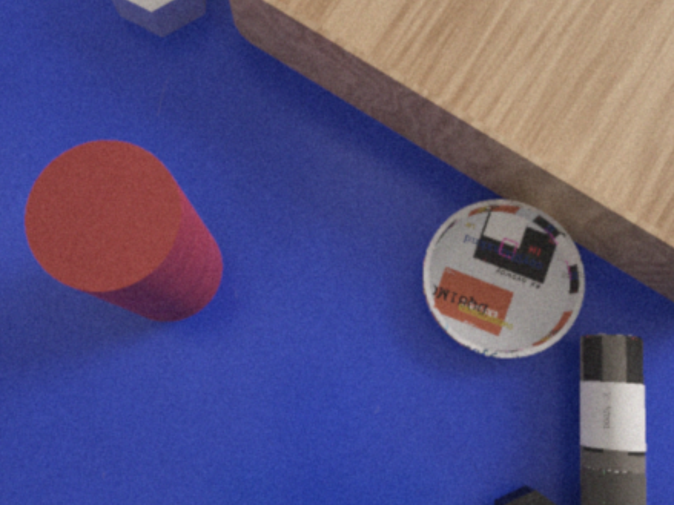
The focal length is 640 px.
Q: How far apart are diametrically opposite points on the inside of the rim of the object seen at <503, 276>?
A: roughly 1.9 in
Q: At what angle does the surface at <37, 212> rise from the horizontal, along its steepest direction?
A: roughly 0°
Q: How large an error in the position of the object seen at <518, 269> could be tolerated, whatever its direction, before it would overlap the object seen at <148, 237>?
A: roughly 2.7 in
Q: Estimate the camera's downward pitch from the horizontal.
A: roughly 78°
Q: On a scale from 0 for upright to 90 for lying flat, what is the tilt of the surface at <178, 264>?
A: roughly 0°
